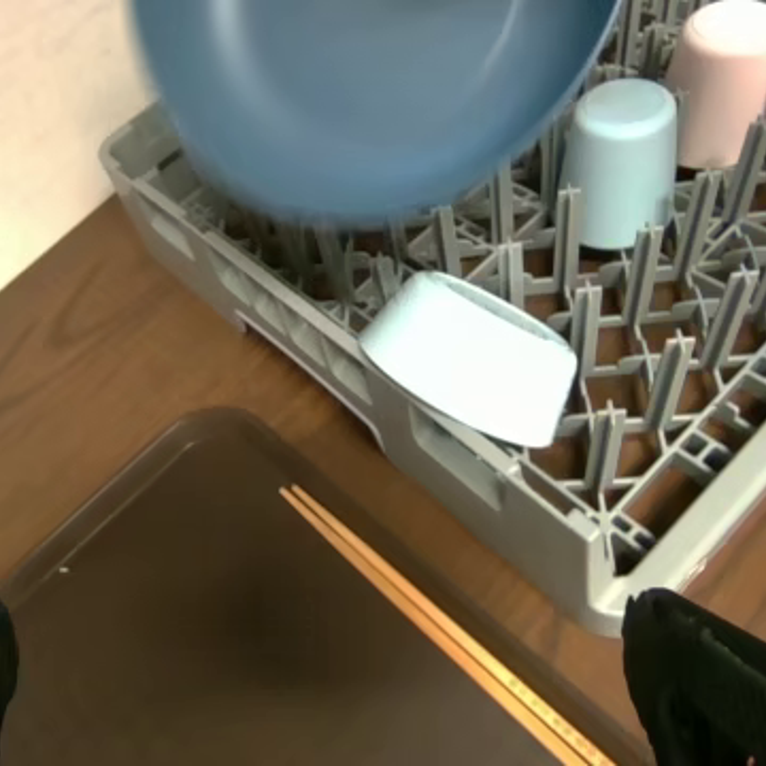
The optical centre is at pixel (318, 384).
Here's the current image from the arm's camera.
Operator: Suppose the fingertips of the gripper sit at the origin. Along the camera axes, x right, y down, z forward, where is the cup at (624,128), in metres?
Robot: [0.175, -0.180, 0.297]
